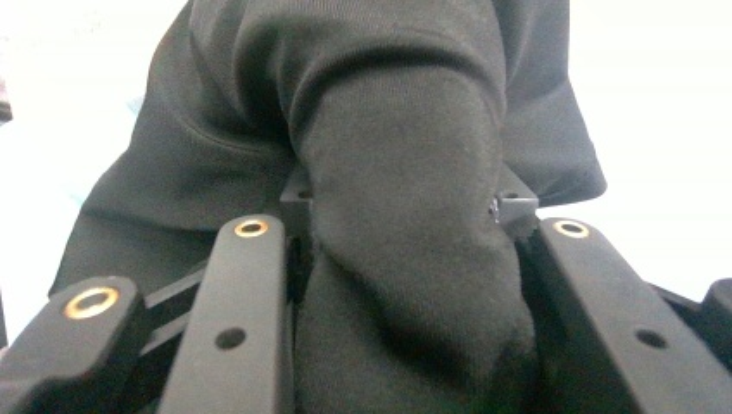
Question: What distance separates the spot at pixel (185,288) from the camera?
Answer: 3.0 inches.

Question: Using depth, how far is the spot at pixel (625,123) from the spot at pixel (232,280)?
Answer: 14.0 inches.

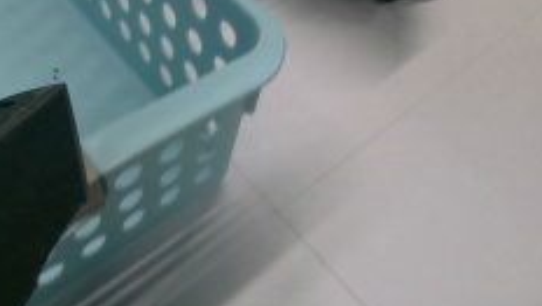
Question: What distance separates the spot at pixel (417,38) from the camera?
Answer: 10.7 inches.

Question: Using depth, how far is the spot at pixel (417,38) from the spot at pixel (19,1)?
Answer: 7.9 inches.

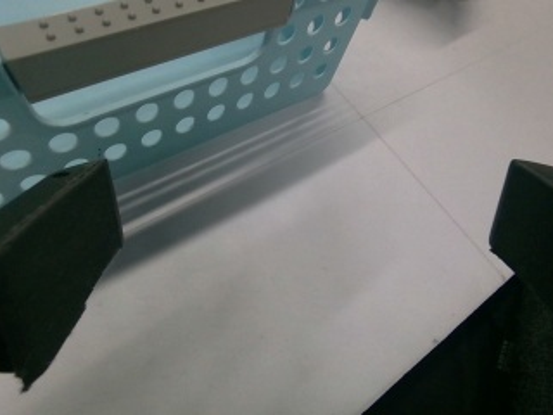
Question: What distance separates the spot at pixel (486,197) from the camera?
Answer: 7.5 inches.

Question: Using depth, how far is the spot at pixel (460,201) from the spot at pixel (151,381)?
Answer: 6.4 inches.

